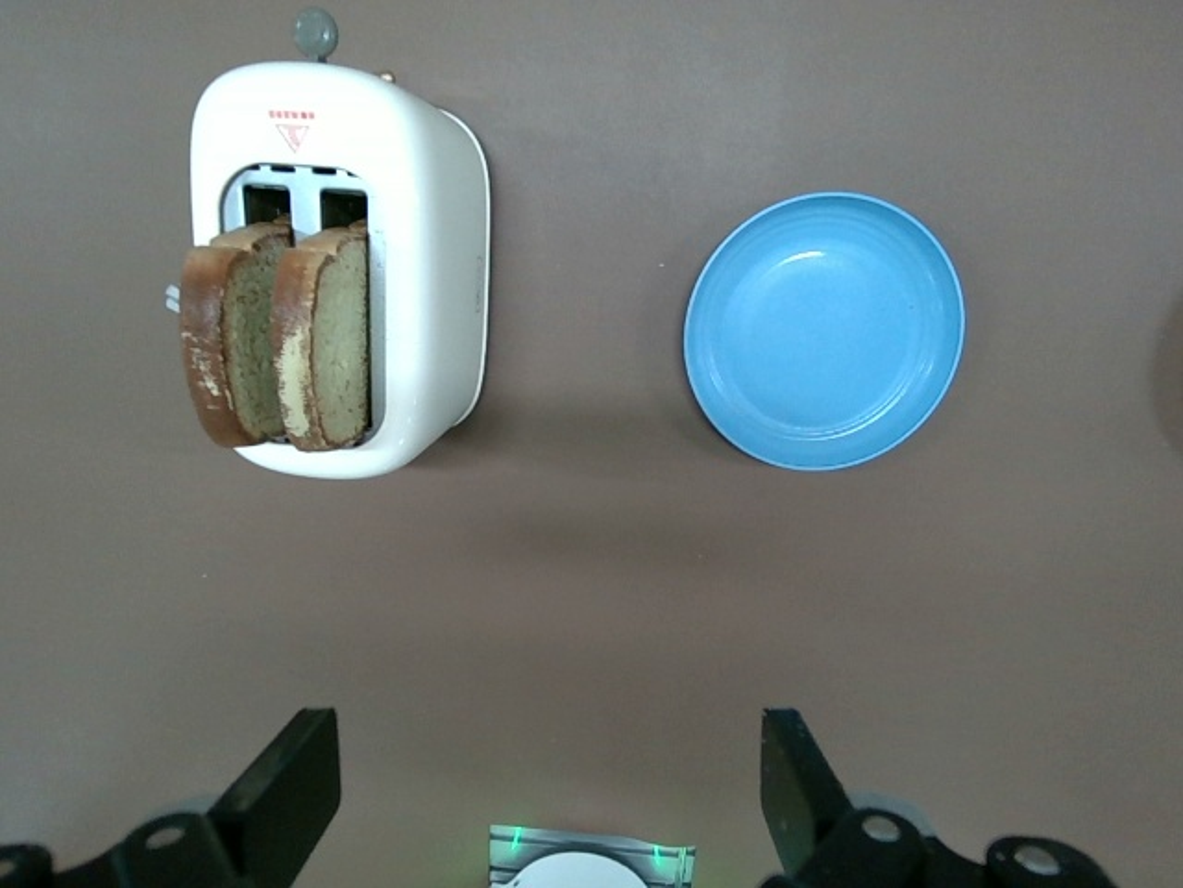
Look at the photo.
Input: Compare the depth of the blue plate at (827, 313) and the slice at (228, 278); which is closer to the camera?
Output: the slice
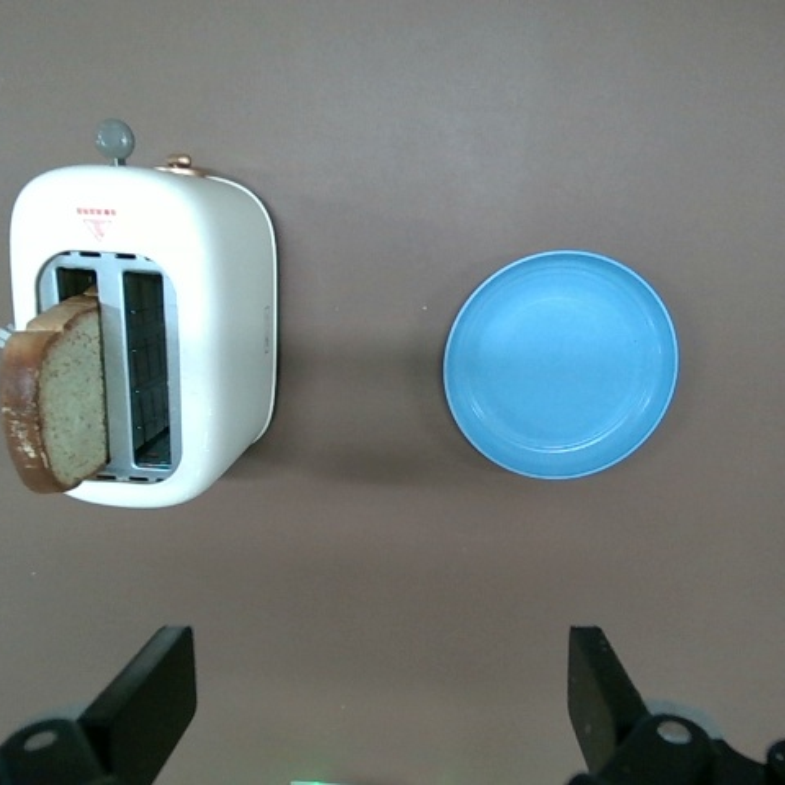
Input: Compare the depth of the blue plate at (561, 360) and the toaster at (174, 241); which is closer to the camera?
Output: the toaster
